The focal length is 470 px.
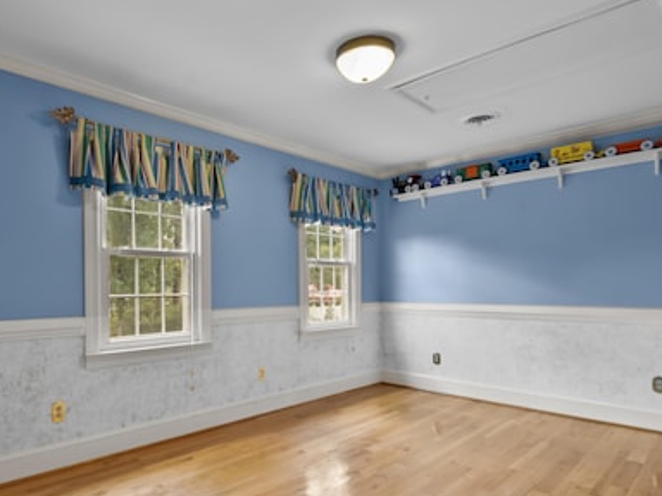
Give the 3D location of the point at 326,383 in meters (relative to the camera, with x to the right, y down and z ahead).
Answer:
(-0.07, 1.41, 4.81)

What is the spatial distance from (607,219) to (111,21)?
13.6ft

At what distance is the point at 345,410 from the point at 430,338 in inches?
59.1

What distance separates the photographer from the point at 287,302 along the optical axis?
4.46 metres

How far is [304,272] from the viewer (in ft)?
15.3

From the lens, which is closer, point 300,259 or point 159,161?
point 159,161

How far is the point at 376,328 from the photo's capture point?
5635 mm

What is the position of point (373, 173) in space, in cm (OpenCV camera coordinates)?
(43, -85, 576)

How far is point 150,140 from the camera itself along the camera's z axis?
334 centimetres

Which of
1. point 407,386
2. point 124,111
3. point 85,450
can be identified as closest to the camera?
point 85,450

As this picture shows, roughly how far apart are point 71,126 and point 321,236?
2.75m

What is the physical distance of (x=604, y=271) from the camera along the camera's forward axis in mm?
4483

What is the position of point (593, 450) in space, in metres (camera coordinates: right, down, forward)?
(1.80, 1.44, 3.54)

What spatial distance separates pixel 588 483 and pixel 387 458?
44.9 inches

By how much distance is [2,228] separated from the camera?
254 cm

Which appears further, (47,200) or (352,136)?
(352,136)

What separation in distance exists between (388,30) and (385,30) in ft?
0.06

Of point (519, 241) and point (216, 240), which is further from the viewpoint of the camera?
point (519, 241)

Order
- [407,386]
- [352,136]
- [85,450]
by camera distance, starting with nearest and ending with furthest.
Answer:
1. [85,450]
2. [352,136]
3. [407,386]

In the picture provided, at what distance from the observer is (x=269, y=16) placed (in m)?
2.53

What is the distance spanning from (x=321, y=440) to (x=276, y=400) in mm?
875

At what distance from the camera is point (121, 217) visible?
3.22 m

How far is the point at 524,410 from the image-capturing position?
4590 mm
